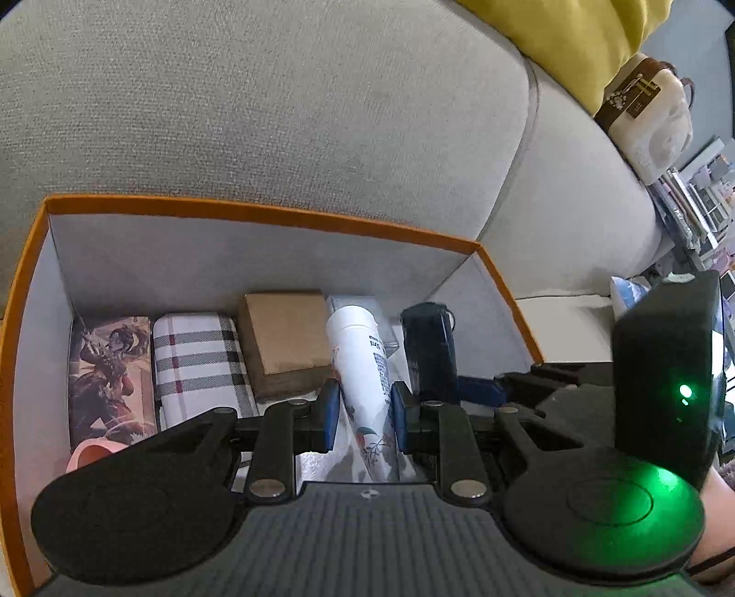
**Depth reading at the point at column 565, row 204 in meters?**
0.394 m

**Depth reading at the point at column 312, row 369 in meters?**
0.208 m

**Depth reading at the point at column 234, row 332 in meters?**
0.219 m

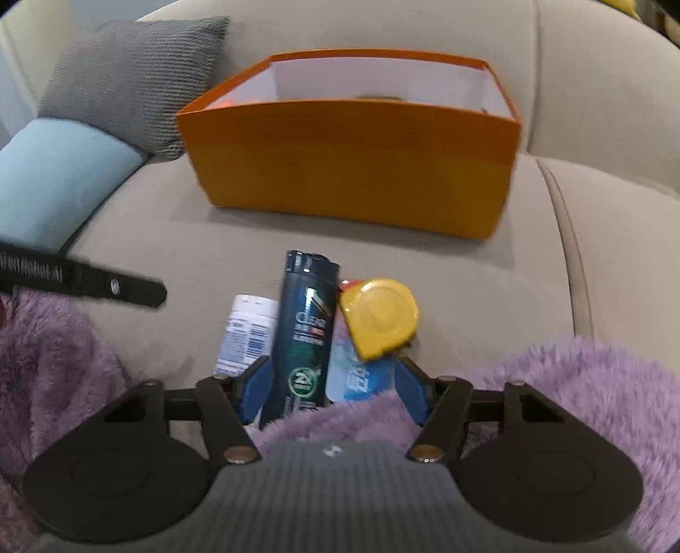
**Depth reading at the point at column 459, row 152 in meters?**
0.199 m

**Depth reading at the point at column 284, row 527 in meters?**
0.038 m

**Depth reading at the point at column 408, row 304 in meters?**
0.208 m

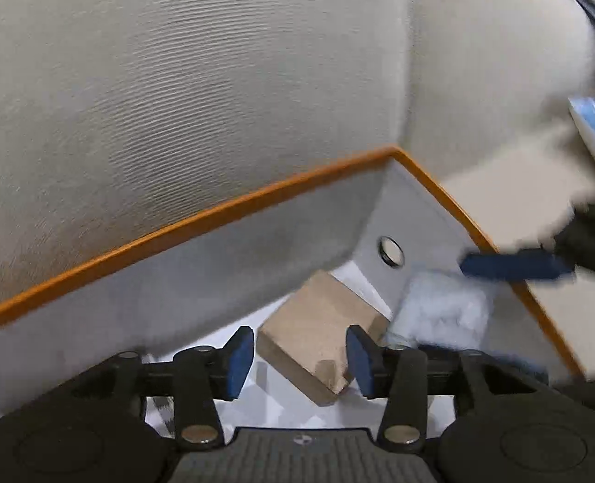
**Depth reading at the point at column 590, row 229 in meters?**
0.074 m

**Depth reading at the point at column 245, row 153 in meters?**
0.174 m

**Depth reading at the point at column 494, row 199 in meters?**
0.318 m

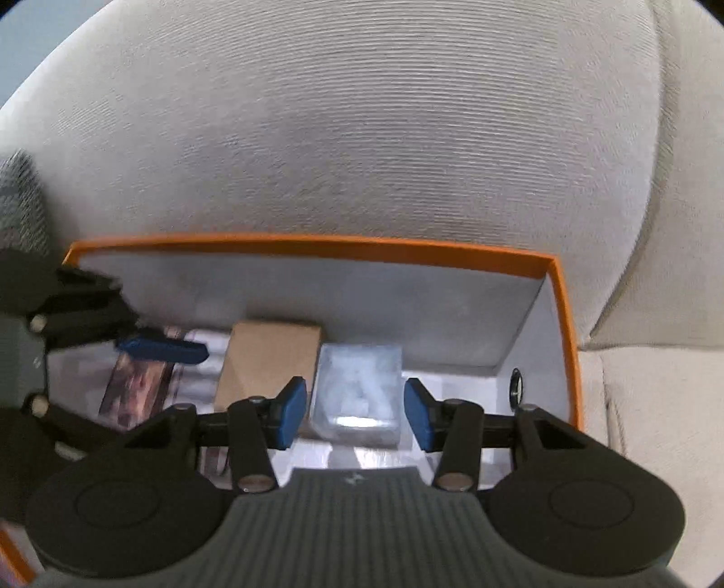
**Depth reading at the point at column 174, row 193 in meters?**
0.195 m

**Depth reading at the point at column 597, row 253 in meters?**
0.166 m

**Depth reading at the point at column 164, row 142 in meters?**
0.173 m

